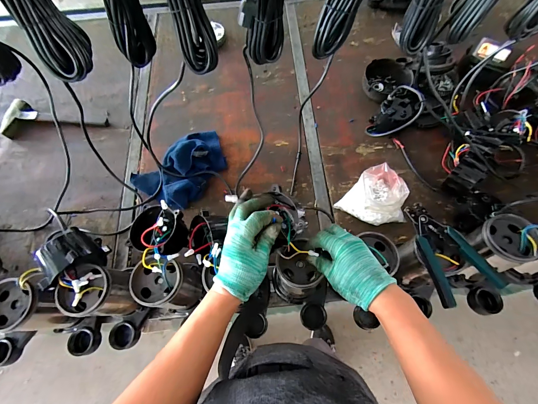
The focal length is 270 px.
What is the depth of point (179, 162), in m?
0.711
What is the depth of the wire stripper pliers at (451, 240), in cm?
46.5
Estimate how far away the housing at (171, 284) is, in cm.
53.8
